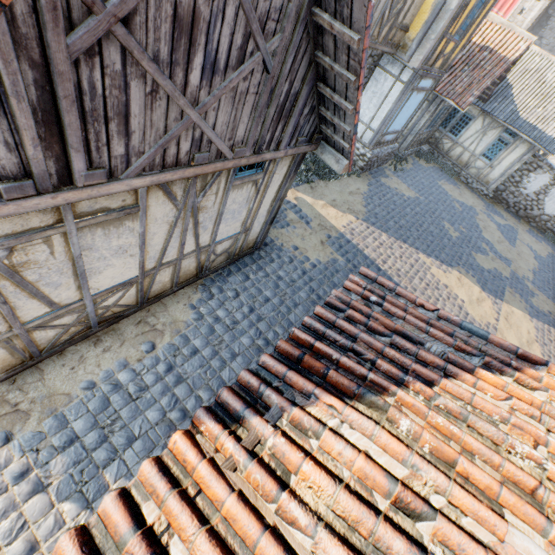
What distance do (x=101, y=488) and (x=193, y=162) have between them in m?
4.22

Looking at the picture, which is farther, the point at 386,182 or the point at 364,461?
the point at 386,182

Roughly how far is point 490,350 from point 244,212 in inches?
167

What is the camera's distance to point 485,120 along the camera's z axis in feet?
52.8

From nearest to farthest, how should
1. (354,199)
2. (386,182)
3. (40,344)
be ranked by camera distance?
(40,344) < (354,199) < (386,182)

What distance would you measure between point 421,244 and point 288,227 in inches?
226

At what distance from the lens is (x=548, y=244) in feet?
54.5

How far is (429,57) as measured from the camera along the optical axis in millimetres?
9492

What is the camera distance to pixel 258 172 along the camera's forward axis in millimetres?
4641

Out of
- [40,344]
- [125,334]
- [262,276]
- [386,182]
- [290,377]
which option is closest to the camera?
[290,377]

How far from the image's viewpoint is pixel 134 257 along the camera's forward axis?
3.95 metres

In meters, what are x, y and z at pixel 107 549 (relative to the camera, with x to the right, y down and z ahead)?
(-0.76, 1.21, 1.23)

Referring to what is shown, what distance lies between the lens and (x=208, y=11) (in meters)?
2.08

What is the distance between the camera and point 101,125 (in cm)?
213

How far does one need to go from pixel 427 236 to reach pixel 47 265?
39.5ft

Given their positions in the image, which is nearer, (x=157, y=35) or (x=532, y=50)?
(x=157, y=35)

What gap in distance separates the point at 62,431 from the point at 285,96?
523 centimetres

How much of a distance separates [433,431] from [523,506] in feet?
1.64

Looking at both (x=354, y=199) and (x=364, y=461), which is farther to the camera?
(x=354, y=199)

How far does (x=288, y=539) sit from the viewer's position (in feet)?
4.35

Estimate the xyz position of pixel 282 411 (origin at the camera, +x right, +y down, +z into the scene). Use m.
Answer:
(0.03, 0.88, 1.82)

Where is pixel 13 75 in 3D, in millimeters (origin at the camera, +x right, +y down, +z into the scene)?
(-1496, -1142, 1572)

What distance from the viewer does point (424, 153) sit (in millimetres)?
17359
